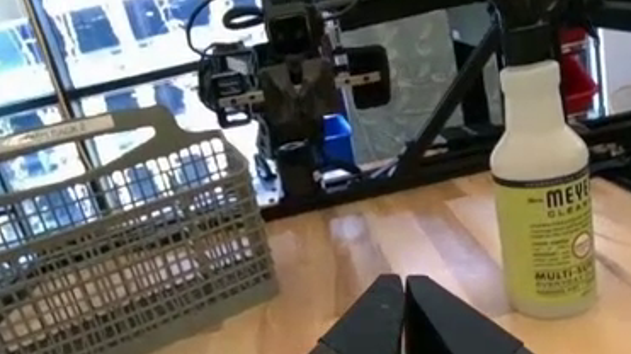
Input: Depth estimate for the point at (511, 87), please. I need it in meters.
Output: 0.377 meters
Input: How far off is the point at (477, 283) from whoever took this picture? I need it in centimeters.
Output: 45.2 centimeters
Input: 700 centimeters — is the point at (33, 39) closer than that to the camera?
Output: yes
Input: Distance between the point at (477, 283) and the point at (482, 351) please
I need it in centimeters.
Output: 40.4 centimeters
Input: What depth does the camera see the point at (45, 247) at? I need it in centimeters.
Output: 45.2 centimeters
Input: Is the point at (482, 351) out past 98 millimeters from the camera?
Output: no
